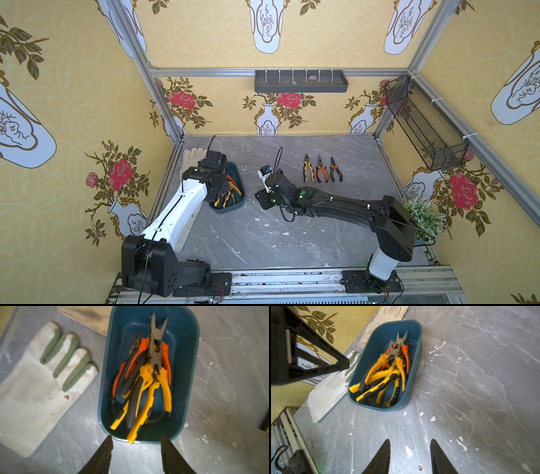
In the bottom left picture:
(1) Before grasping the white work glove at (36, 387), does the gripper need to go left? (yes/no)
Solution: yes
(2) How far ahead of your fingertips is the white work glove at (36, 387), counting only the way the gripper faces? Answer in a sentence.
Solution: Depth-wise, along the approach, the white work glove at (36, 387) lies in front of the fingers by 12 centimetres.
